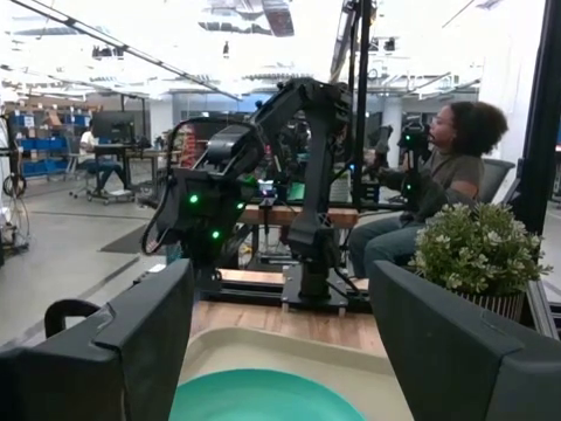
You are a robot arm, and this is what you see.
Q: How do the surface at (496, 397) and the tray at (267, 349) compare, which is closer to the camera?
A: surface at (496, 397)
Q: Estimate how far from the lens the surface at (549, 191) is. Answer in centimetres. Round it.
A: 67
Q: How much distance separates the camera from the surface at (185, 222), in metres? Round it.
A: 0.53
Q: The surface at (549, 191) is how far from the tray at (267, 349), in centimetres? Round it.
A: 55
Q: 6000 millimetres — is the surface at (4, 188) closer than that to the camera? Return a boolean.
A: True
